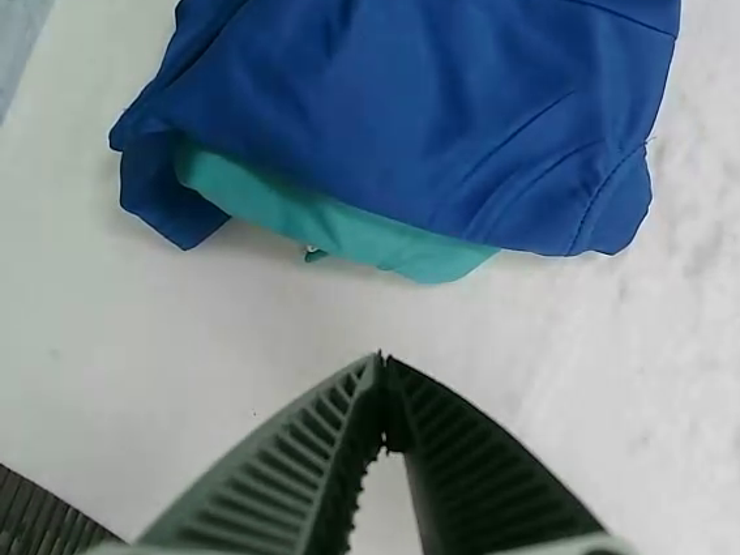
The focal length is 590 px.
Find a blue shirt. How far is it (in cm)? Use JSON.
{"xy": [418, 94], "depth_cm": 25.1}
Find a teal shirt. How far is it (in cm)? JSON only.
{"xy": [354, 229], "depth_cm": 26.7}
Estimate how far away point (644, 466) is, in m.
0.267
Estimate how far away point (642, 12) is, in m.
0.255
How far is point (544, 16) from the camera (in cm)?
25.5
